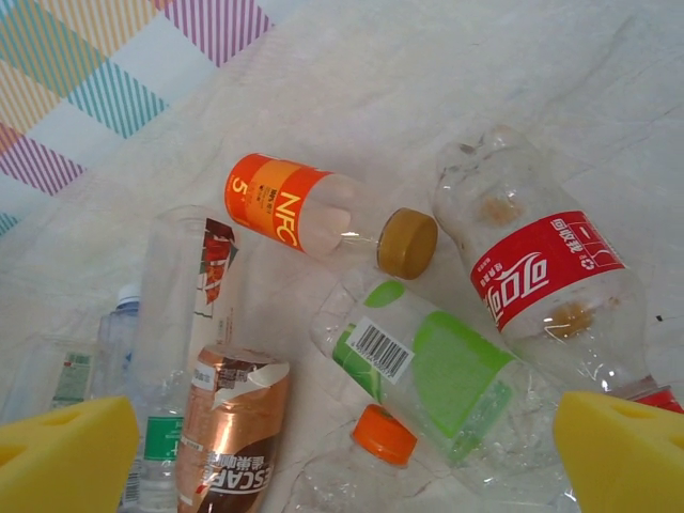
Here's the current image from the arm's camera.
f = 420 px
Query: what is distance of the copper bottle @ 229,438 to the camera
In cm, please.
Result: 23.5 cm.
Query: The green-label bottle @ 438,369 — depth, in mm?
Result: 183 mm.
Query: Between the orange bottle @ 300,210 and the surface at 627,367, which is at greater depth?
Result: The orange bottle @ 300,210.
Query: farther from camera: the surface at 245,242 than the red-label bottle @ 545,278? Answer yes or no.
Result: Yes.
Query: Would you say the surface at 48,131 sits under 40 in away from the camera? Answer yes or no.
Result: Yes.
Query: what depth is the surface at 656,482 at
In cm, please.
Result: 6.5 cm.
